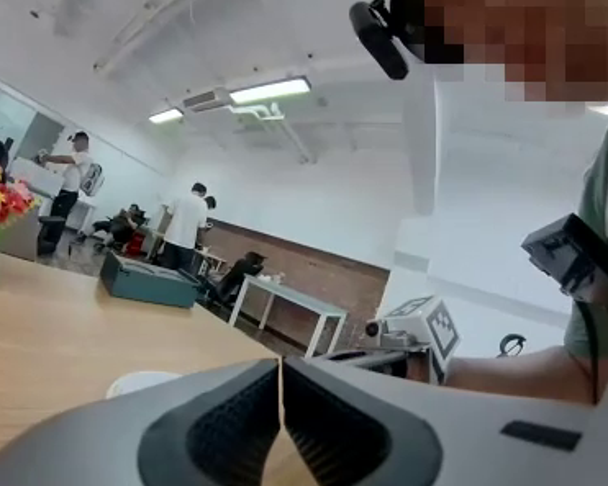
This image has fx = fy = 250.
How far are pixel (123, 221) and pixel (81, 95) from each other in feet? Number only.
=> 9.9
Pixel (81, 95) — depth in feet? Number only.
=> 11.5
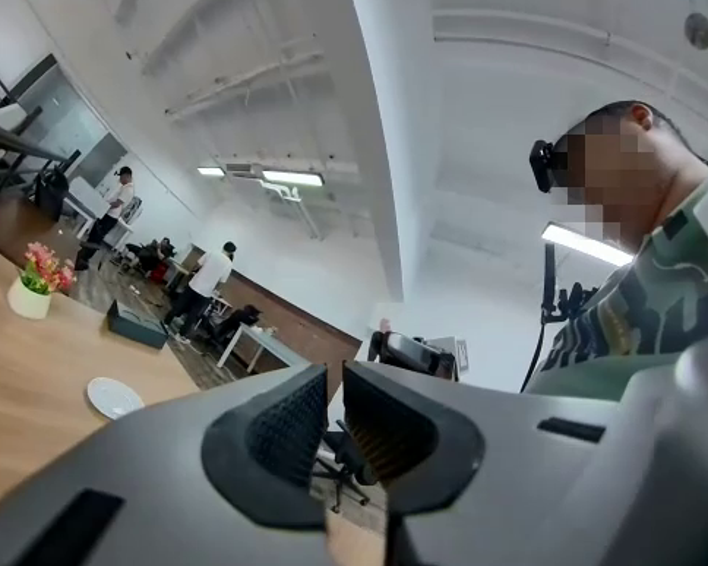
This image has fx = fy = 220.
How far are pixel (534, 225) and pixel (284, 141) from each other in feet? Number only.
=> 12.4
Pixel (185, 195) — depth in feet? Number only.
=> 15.6
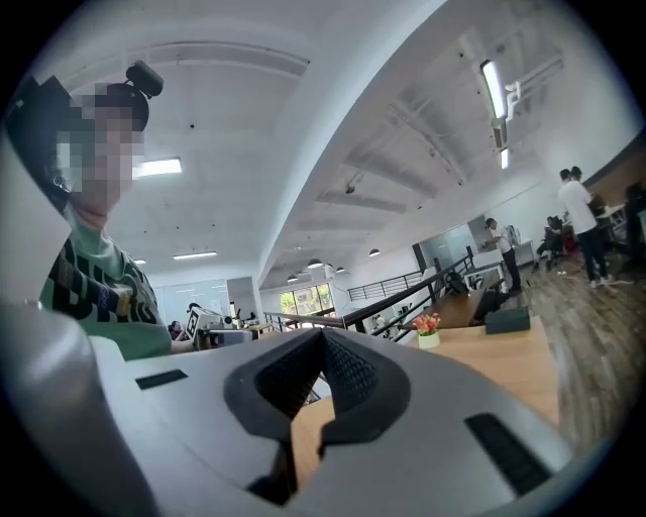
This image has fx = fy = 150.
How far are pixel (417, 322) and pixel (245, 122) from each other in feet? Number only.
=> 9.9
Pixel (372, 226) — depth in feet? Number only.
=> 23.2
